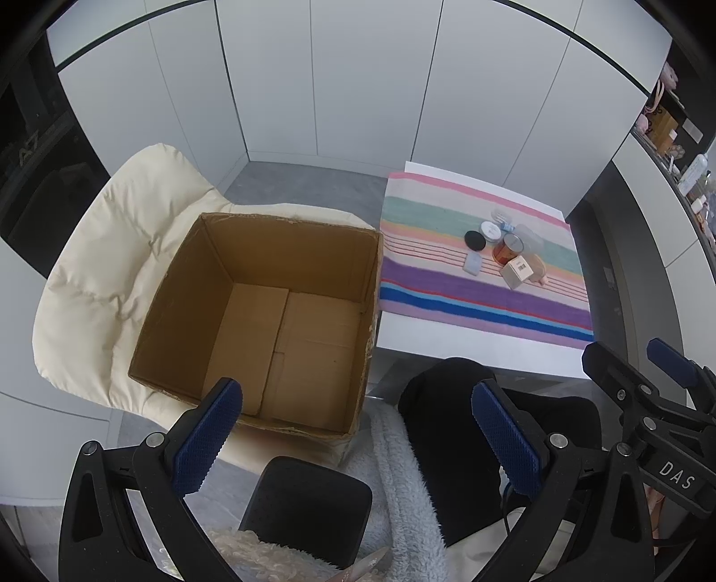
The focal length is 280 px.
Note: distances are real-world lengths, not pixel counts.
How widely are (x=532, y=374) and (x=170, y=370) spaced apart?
0.684 metres

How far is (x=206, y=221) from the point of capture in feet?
1.271

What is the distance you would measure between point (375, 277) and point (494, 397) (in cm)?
27.8

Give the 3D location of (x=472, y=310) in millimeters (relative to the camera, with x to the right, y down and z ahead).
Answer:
(235, 17, 521)

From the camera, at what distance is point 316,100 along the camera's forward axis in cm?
96.5

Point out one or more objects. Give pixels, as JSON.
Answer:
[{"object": "cream cushioned chair", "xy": [117, 269]}]

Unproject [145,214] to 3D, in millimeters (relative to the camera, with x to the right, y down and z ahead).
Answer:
(-408, -171, 397)

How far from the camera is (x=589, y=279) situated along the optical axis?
1.135m

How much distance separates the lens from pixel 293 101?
0.984m

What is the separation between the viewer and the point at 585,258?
119.8 cm

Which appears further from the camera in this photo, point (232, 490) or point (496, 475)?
point (232, 490)

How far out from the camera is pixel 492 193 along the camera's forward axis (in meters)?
0.681

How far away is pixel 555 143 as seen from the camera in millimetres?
800

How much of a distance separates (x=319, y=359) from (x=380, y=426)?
0.179m

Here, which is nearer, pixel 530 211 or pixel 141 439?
pixel 530 211

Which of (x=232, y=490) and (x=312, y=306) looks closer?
(x=312, y=306)

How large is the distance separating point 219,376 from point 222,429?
0.451m

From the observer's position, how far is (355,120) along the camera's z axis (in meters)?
1.035
